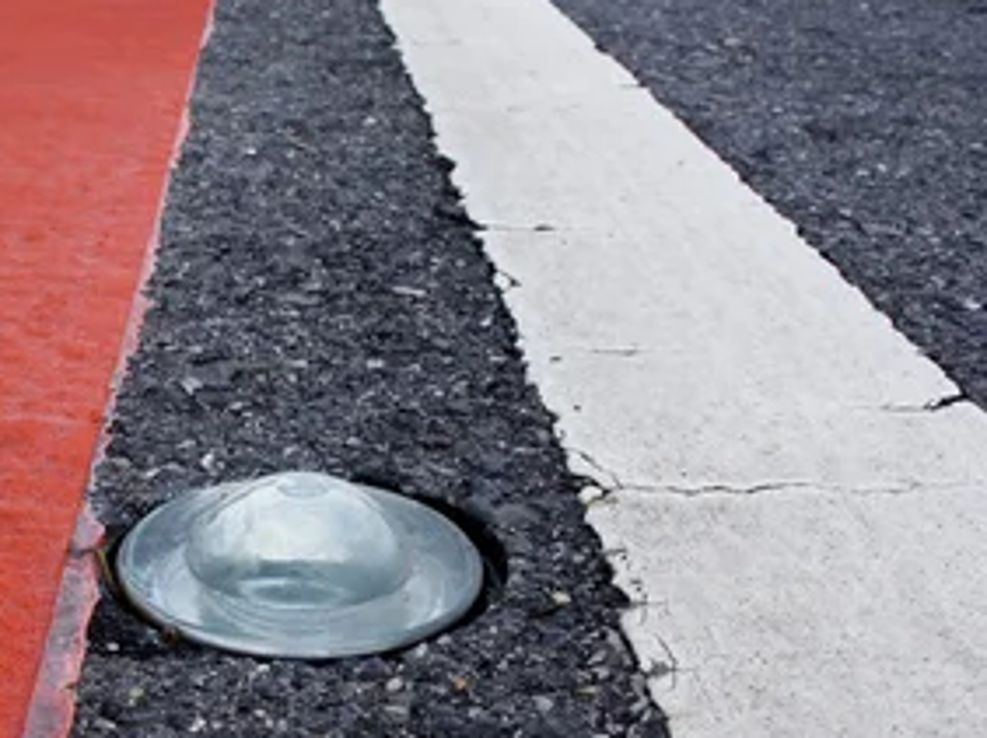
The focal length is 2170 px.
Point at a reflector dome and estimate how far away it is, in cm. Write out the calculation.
Pixel: (299, 568)
Endpoints: (117, 561), (481, 575)
Span in pixels = sqrt((481 - 117)^2 + (575 - 561)^2) = 364 px
Actual span ≈ 10.5 cm
Depth = focal length * actual span / span in pixels = 2170 * 10.5 / 364 = 62.6 cm
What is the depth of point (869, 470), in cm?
65.3
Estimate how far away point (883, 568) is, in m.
0.62
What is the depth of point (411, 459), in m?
0.66
